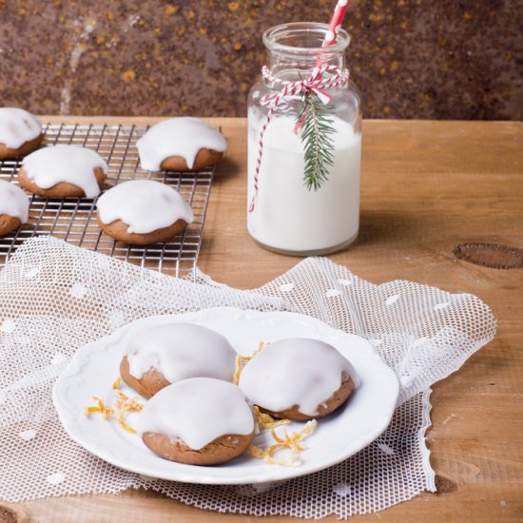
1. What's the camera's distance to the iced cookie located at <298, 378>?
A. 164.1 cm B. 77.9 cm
B.
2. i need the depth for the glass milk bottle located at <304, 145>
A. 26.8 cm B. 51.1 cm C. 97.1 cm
C.
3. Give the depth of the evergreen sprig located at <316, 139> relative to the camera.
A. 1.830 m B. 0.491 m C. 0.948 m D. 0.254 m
C.
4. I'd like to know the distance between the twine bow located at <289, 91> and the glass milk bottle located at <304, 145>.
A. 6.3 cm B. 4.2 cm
B.
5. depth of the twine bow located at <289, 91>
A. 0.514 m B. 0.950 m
B.
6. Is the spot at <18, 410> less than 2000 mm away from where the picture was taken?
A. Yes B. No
A.
